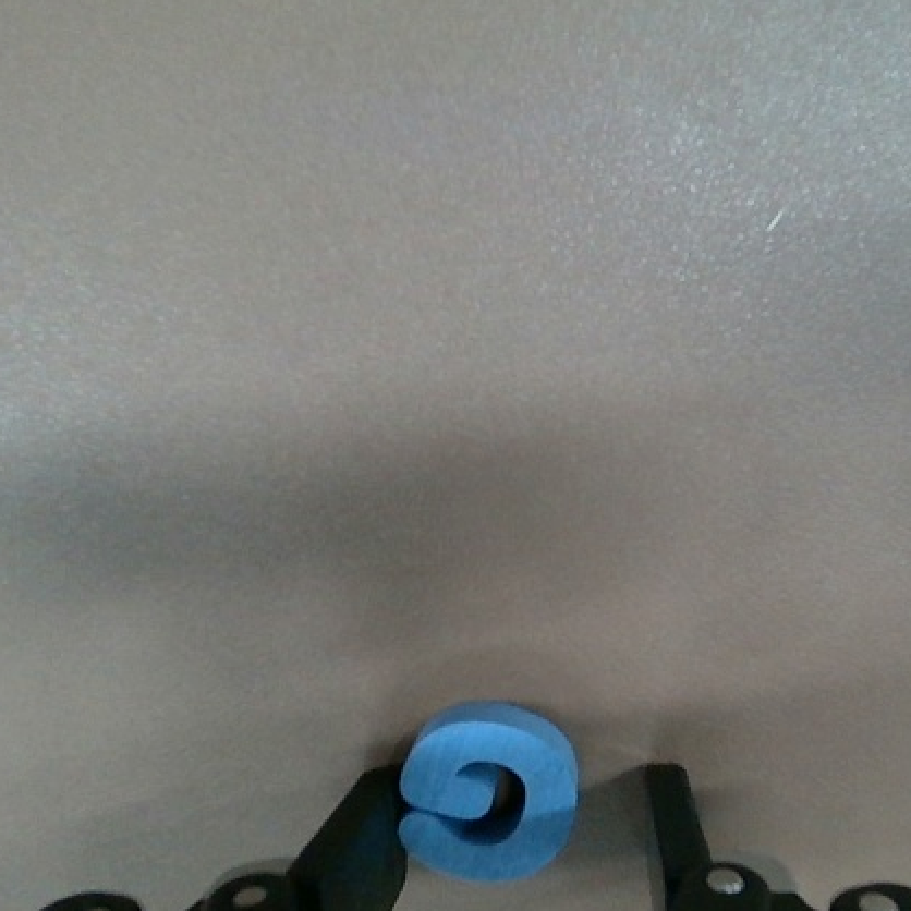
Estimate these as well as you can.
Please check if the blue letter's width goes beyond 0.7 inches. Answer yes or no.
Yes
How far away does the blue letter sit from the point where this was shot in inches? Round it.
6 inches
